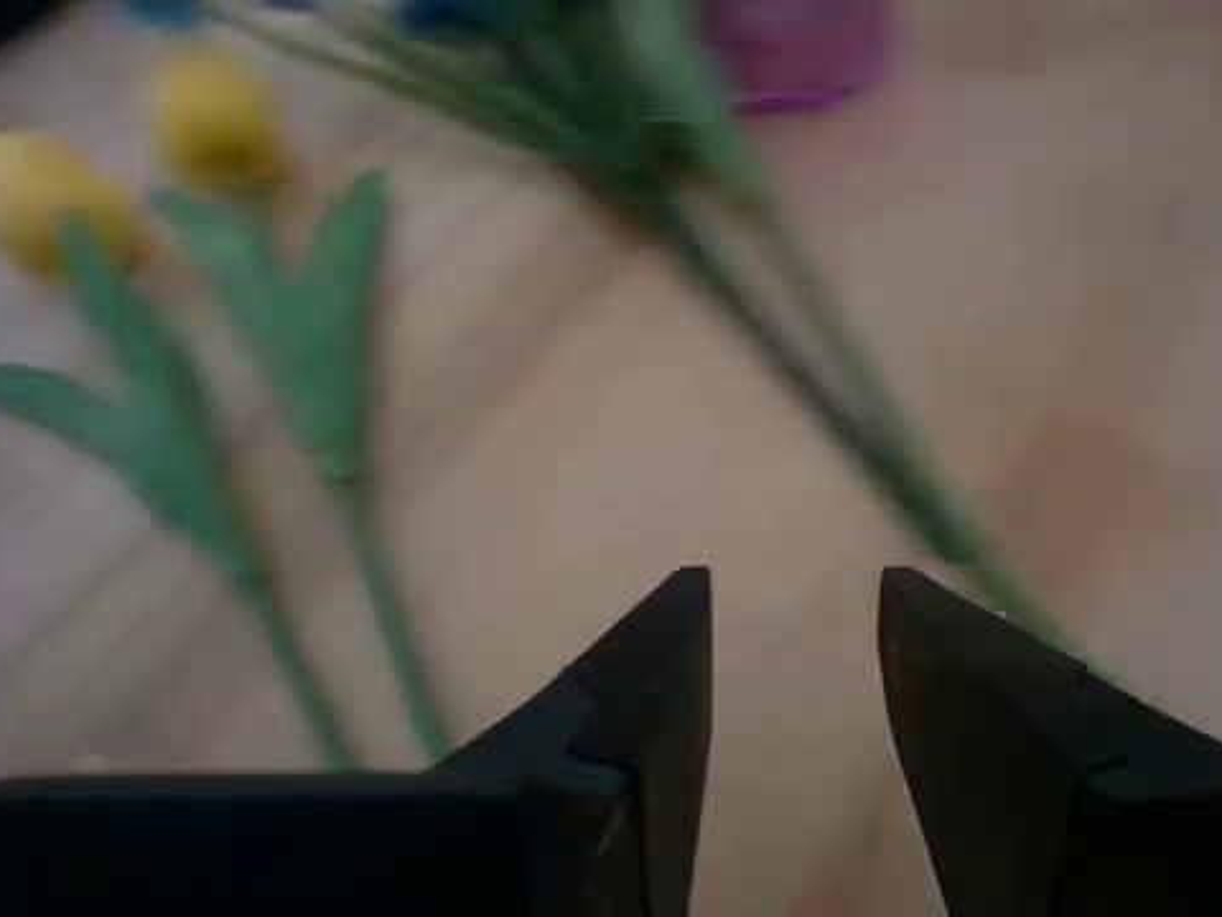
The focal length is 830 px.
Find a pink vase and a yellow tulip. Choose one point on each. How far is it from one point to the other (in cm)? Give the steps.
Pink vase: pixel (803, 49), depth ≈ 22.1 cm
Yellow tulip: pixel (39, 187), depth ≈ 21.8 cm
Offset across the image ≈ 20.8 cm
Depth offset = 22.1 − 21.8 = 0.3 cm
Straight-line distance = √(offset across the image² + depth offset²) = √(20.8² + 0.3²) = 20.8 cm
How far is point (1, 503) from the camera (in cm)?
20.0
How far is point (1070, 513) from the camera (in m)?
0.171
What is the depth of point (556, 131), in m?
0.237
